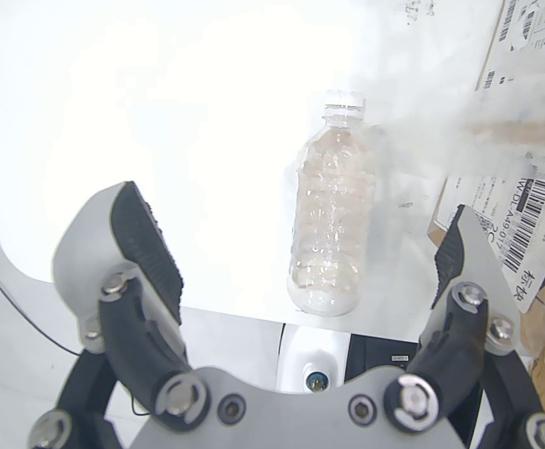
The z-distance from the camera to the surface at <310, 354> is 0.694 m.
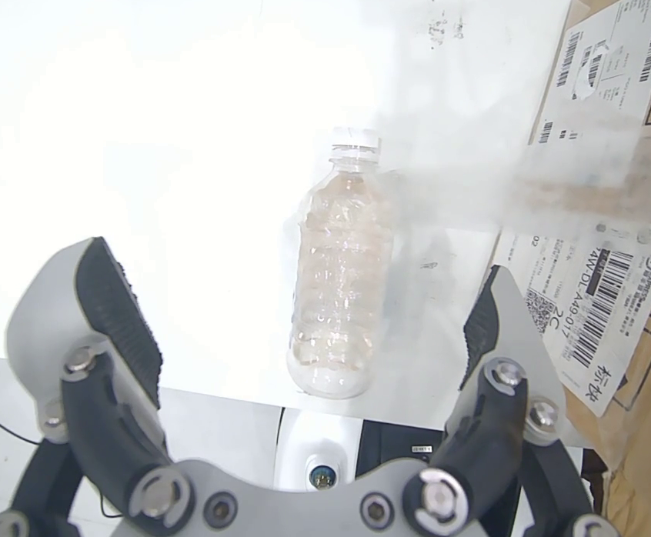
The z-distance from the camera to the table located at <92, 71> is 0.249 m.
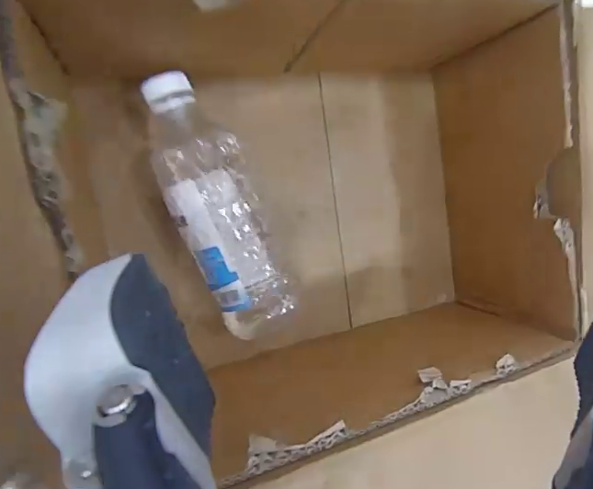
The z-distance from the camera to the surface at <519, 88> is 0.299 m.
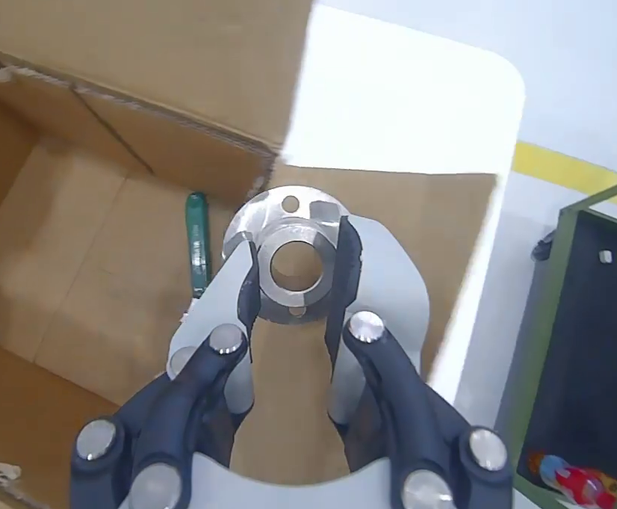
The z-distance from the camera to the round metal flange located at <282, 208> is 0.133 m.
